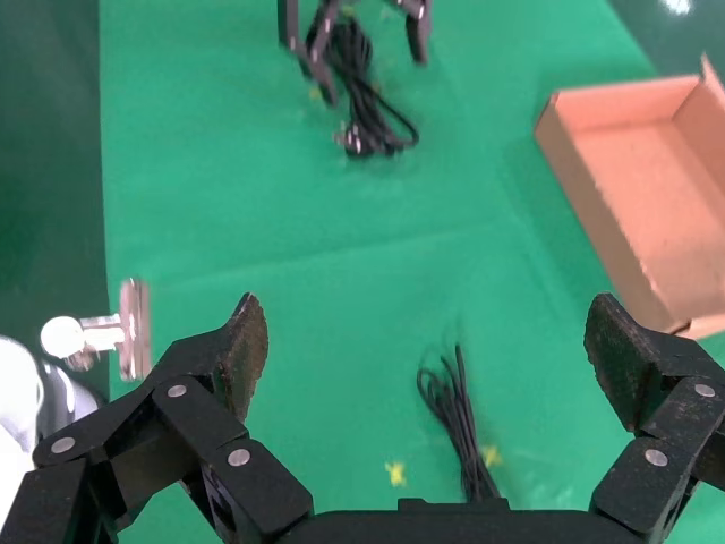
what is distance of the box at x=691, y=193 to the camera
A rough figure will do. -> about 46 centimeters
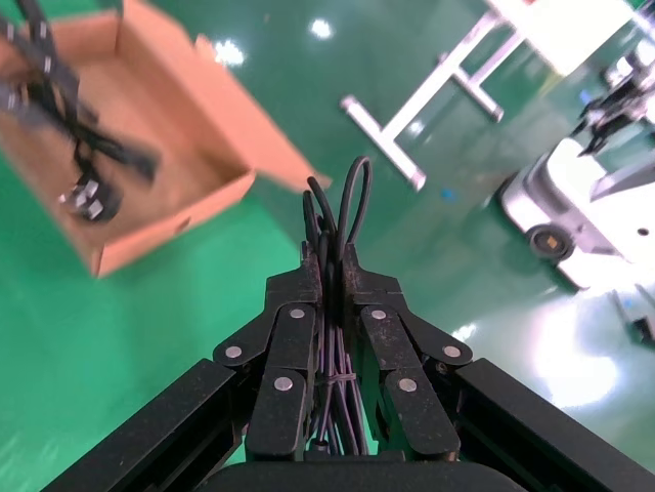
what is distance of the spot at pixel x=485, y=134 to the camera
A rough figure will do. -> about 102 centimeters
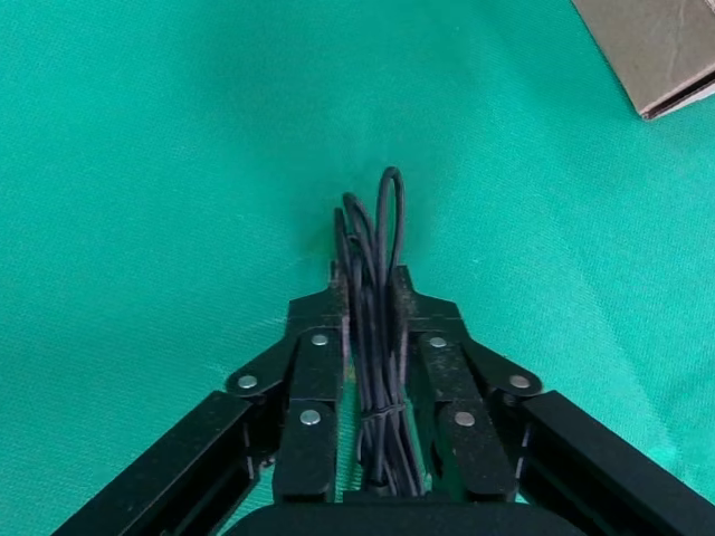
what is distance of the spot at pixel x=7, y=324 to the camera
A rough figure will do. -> about 14 centimeters
